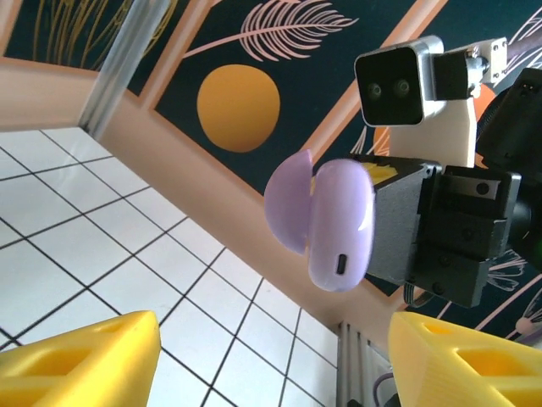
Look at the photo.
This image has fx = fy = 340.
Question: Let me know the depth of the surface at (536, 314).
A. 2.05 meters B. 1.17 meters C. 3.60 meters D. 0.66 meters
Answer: D. 0.66 meters

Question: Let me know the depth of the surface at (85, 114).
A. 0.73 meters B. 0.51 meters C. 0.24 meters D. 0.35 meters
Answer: A. 0.73 meters

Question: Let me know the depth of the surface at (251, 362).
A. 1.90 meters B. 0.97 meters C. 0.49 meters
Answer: C. 0.49 meters

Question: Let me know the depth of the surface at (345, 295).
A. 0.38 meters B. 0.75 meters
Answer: B. 0.75 meters

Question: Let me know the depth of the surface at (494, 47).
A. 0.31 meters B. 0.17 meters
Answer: B. 0.17 meters

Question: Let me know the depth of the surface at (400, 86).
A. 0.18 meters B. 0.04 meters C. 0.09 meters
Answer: A. 0.18 meters

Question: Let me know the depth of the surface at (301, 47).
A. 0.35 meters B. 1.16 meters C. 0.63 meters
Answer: C. 0.63 meters

